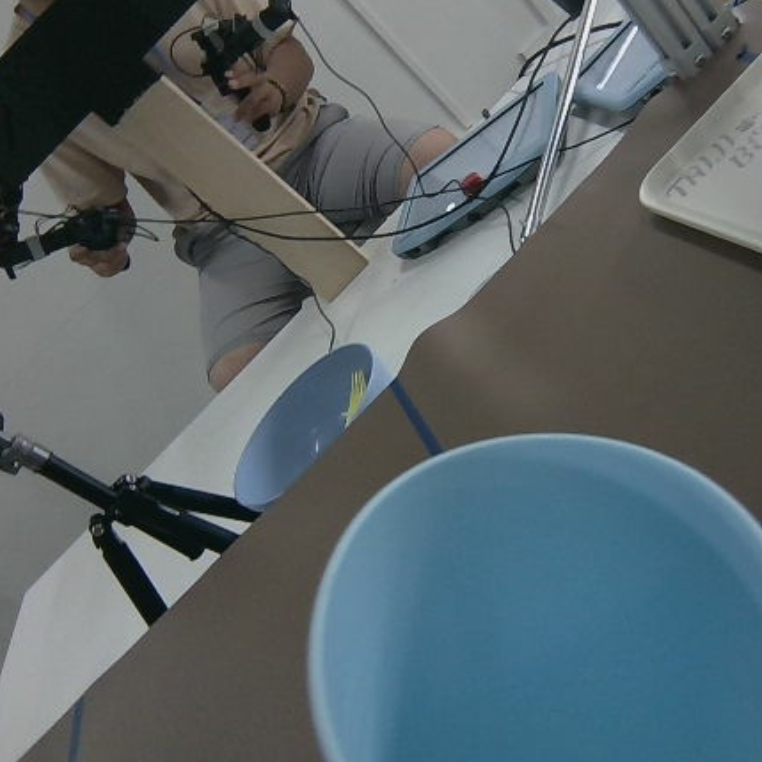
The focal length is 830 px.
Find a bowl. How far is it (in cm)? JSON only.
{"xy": [313, 411], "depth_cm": 88.5}
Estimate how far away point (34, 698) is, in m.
1.058
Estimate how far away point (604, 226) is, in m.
0.641
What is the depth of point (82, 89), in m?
1.085
